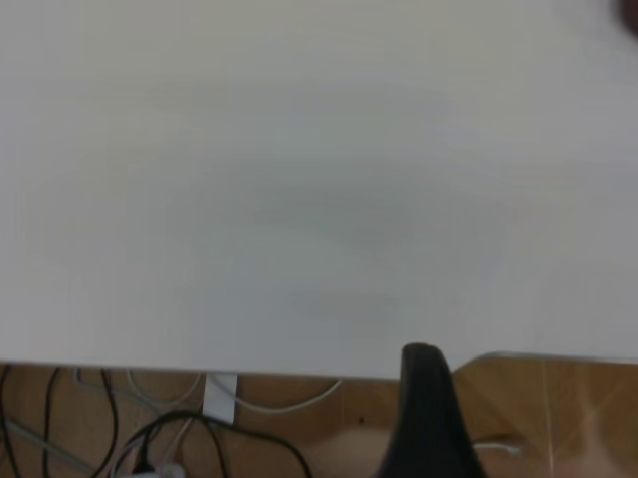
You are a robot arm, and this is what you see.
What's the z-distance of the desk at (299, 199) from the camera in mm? 505
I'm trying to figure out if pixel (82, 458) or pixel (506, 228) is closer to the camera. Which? pixel (506, 228)
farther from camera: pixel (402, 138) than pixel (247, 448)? nope
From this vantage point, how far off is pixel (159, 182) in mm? 512
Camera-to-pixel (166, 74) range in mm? 550
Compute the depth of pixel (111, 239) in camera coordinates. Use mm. 493
